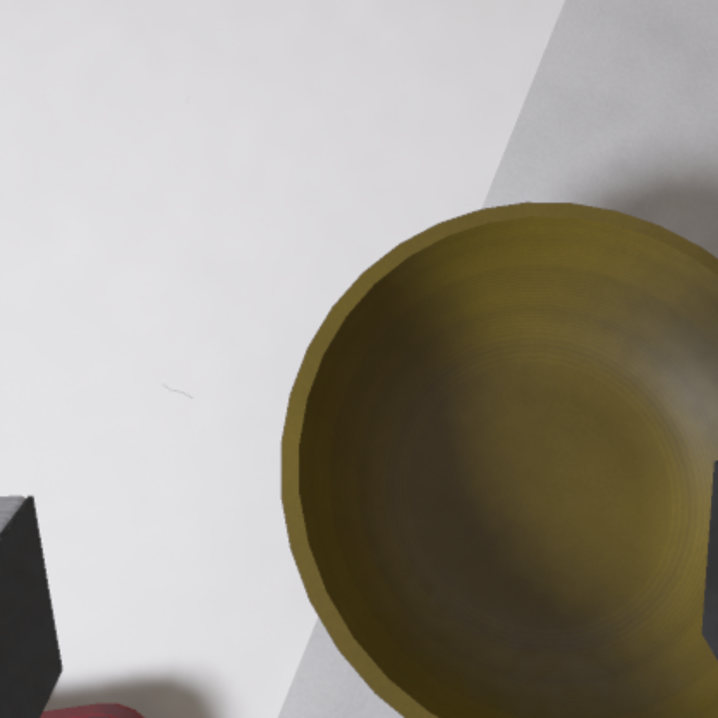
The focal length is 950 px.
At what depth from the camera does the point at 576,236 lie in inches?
6.96

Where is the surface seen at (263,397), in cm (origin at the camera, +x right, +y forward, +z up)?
(-1.9, 18.8, -0.8)

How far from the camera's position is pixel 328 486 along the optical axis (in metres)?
0.165

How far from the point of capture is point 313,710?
0.558 feet

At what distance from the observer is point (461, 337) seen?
185 mm

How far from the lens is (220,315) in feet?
0.633

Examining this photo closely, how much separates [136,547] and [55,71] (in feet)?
0.344

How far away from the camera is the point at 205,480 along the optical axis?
0.182 m

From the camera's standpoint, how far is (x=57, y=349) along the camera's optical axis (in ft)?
0.618

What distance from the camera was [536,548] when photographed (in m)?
0.177

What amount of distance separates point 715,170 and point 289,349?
0.105m

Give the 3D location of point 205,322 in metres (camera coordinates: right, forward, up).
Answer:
(-0.031, 0.192, 0.007)

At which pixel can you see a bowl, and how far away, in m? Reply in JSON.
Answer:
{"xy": [540, 481], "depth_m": 0.182}
